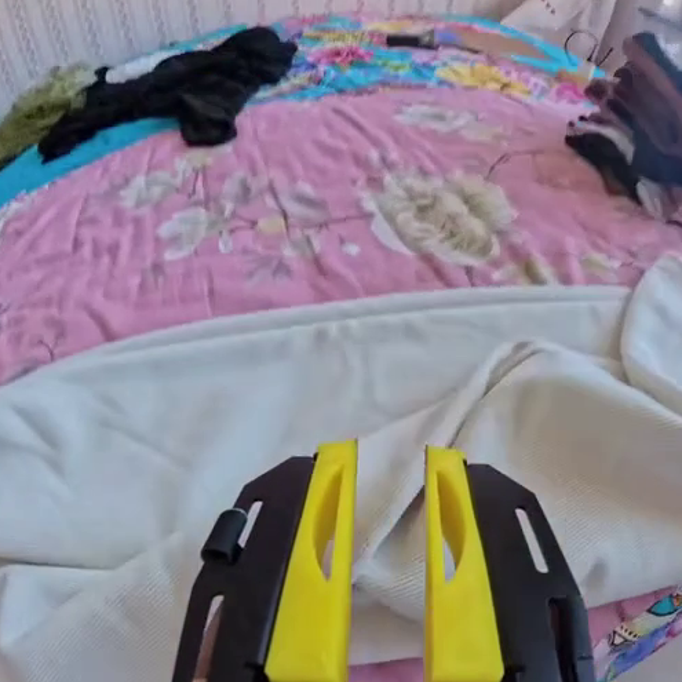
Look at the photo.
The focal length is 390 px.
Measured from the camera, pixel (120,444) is 0.227 metres away.
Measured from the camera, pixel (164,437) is 0.229 metres away.
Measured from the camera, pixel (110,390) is 0.251 metres away.
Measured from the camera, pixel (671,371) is 0.246 metres away.
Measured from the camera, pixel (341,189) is 0.434 metres away.
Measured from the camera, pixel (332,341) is 0.282 metres away.
